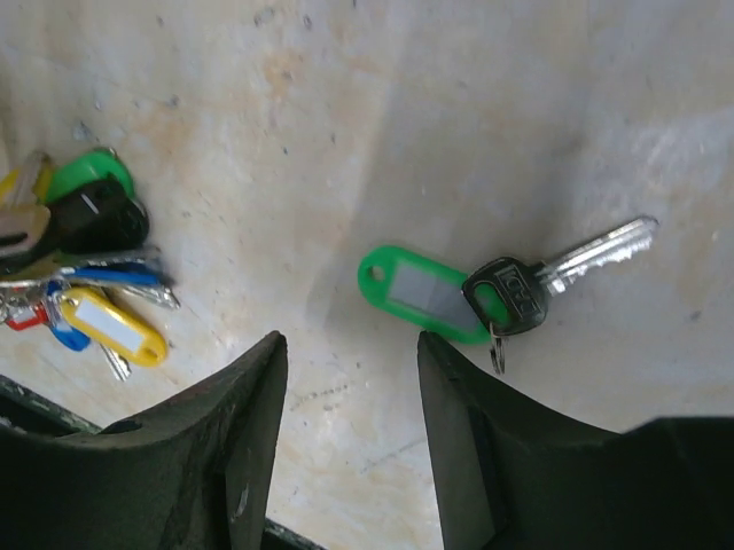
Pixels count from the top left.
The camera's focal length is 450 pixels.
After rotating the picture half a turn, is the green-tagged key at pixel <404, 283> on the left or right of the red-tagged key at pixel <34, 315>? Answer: Left.
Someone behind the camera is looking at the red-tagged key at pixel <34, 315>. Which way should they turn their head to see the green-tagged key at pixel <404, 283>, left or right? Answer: Right.
